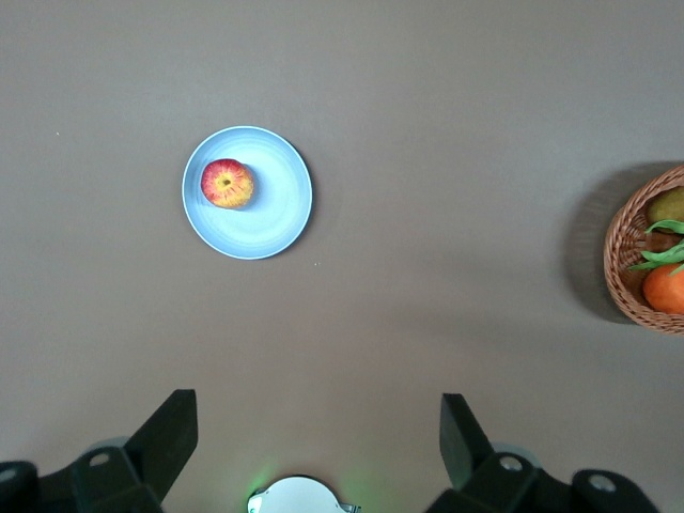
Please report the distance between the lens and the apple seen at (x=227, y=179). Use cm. 57.6 cm.
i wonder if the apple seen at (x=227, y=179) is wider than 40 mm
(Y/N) Y.
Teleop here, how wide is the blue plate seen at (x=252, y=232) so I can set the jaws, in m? Looks like 0.197 m.
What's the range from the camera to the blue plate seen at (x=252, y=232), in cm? I'd estimate 65.1 cm.
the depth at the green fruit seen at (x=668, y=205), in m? The green fruit seen at (x=668, y=205) sits about 0.567 m away.
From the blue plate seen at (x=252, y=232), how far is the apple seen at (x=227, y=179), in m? I get 0.104 m.
